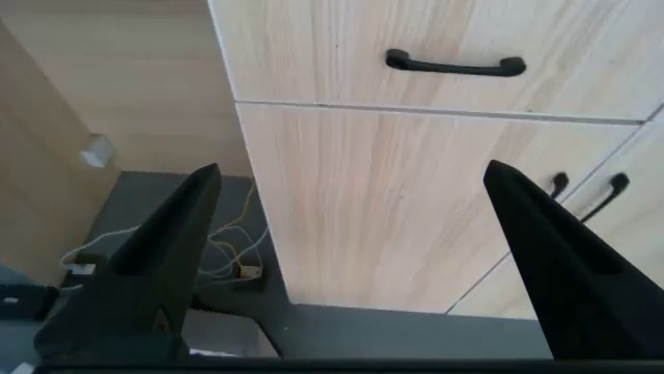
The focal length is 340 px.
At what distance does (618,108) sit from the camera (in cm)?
38.5

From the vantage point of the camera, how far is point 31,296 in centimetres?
102.4

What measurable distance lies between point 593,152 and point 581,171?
5.0 cm

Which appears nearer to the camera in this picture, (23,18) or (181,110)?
(23,18)

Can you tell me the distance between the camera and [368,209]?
61.6 cm

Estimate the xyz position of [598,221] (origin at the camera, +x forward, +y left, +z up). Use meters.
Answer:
(0.637, -0.506, -0.063)

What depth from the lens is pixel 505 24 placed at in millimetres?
296

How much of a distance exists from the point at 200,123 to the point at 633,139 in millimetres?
1143

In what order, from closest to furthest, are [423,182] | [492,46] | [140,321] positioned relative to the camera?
[140,321], [492,46], [423,182]

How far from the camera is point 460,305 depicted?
3.416ft

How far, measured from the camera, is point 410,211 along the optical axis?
24.33 inches

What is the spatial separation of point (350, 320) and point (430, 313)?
0.824 feet

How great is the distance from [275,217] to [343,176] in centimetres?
19.8

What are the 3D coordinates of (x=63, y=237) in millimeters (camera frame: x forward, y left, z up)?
(1101, 861, -159)

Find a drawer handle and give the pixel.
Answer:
[455, 65]

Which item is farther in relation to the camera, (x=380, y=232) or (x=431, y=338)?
(x=431, y=338)

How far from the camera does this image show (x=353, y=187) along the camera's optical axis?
1.807 feet

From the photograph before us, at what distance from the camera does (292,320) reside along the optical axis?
42.06 inches
